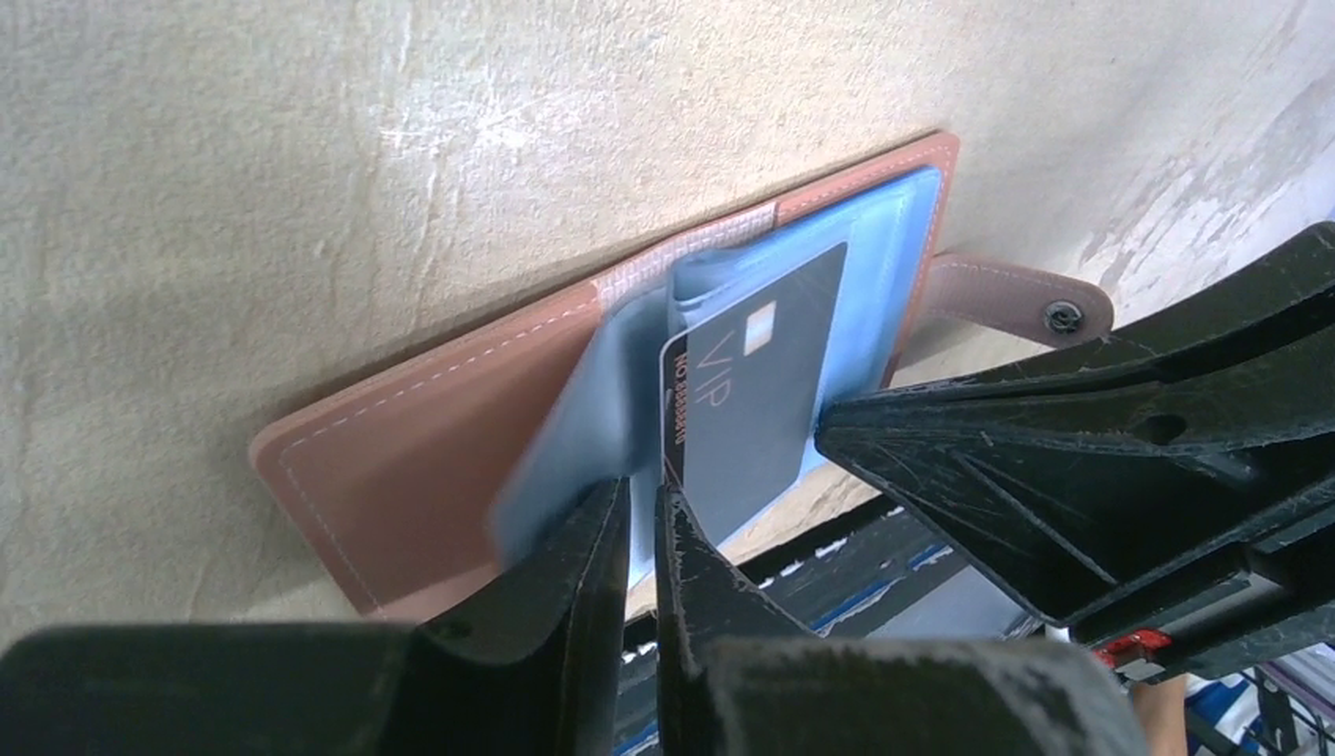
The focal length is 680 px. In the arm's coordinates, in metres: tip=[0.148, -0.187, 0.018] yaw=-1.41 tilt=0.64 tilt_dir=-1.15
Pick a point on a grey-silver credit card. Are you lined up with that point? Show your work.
Grey-silver credit card: at (743, 363)
Spot straight below the gripper: (609, 458)
Offset right in the picture: about 0.029 m
Offset up in the picture: about 0.023 m
Picture right, in the arm's axes = (cos(yaw), sin(yaw)) = (cos(-1.41), sin(-1.41)) = (0.160, -0.987)
Picture up, in the arm's axes = (-sin(yaw), cos(yaw)) = (0.987, 0.160)
Move = offset right * picture right + offset up * picture up = 0.029 * (0.160, -0.987) + 0.023 * (0.987, 0.160) = (0.027, -0.025) m
New position = tip + move = (0.148, -0.187) + (0.027, -0.025) = (0.175, -0.212) m
Distance to move = sqrt(0.027^2 + (-0.025)^2) = 0.037 m
Lined up (within 0.02 m)? 0.037 >= 0.02, so no
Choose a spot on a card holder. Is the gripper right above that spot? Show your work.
Card holder: at (386, 463)
Spot straight below the gripper: (609, 458)
Offset right in the picture: about -0.046 m
Offset up in the picture: about 0.031 m
Picture right, in the arm's axes = (cos(yaw), sin(yaw)) = (cos(-1.41), sin(-1.41)) = (0.160, -0.987)
Picture up, in the arm's axes = (-sin(yaw), cos(yaw)) = (0.987, 0.160)
Move = offset right * picture right + offset up * picture up = -0.046 * (0.160, -0.987) + 0.031 * (0.987, 0.160) = (0.023, 0.050) m
New position = tip + move = (0.148, -0.187) + (0.023, 0.050) = (0.171, -0.137) m
Distance to move = sqrt(0.023^2 + 0.050^2) = 0.055 m
Lined up (within 0.02 m)? 0.055 >= 0.02, so no
